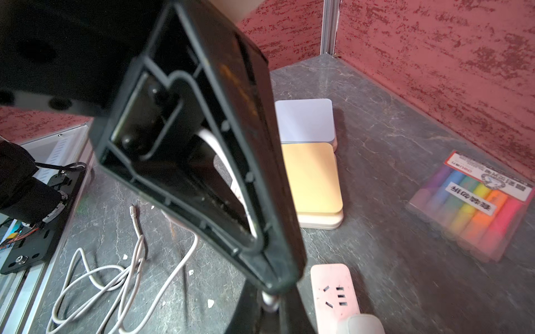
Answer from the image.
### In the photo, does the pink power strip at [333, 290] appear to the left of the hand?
Nope

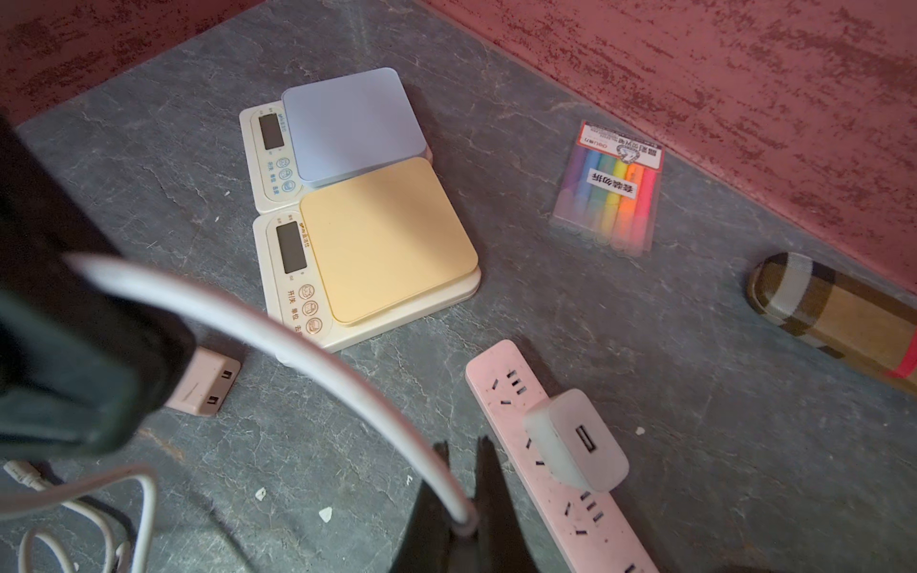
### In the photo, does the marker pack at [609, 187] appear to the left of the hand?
Nope

